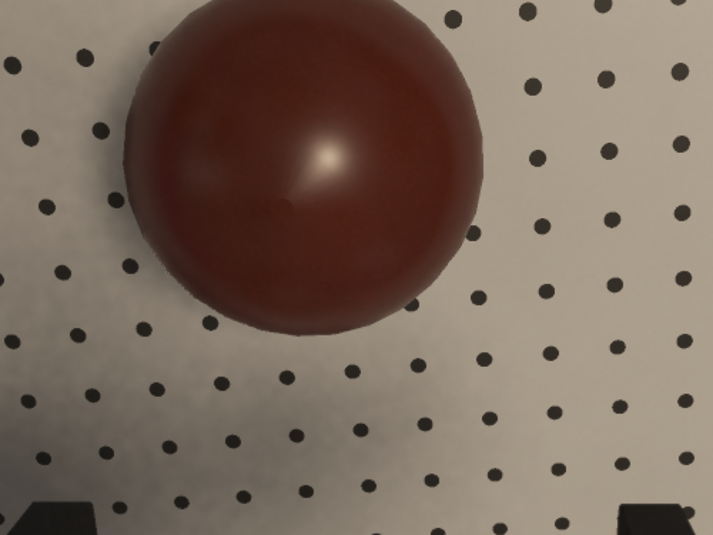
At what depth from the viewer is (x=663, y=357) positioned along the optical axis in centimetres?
23.5

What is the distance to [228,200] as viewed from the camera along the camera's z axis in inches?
6.32

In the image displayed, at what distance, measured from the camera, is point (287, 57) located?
16.0cm

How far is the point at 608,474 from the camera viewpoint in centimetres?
24.6

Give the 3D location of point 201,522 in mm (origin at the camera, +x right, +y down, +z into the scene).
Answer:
(-39, 65, 259)

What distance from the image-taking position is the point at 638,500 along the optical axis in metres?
0.248

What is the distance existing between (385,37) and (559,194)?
0.073 m

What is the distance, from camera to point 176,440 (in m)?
0.251

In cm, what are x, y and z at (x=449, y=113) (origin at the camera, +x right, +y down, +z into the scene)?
(1.6, -2.6, 17.0)

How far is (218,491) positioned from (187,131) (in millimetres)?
122

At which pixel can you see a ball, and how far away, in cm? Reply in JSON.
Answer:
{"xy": [303, 156], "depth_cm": 15.7}

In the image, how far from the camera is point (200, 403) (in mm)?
247

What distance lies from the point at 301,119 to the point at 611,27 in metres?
0.087

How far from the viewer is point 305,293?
0.551ft
